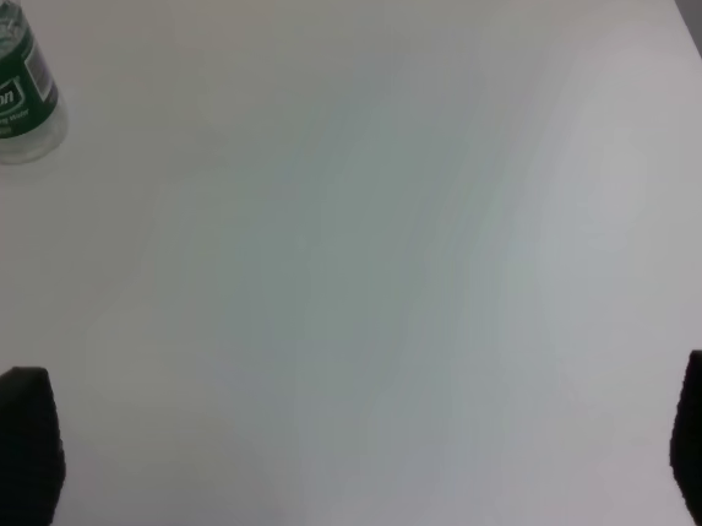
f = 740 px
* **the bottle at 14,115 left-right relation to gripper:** left
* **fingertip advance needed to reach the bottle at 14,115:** 260 mm
